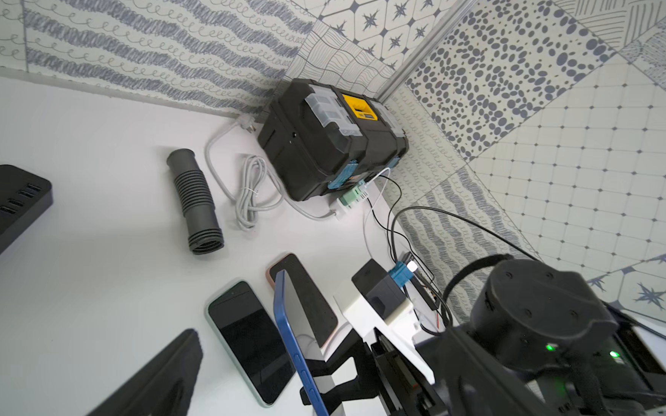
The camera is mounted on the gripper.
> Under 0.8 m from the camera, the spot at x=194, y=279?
Yep
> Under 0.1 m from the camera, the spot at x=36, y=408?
Nope
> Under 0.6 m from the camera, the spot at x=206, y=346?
Yep
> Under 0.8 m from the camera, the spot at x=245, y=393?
Yep
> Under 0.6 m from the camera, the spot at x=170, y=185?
Yep
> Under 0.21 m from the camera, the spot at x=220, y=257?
Nope
